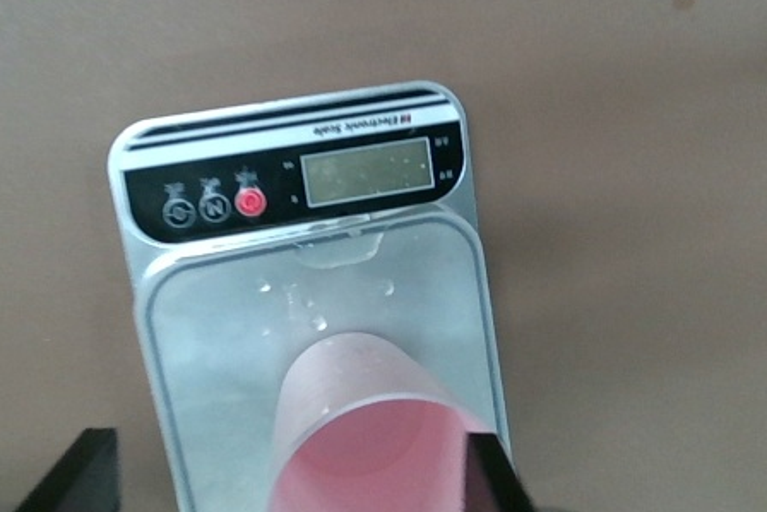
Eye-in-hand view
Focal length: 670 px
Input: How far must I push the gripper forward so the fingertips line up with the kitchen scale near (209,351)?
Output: 10.1 cm
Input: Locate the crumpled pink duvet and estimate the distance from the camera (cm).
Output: Not in the image
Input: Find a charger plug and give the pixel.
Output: Not visible
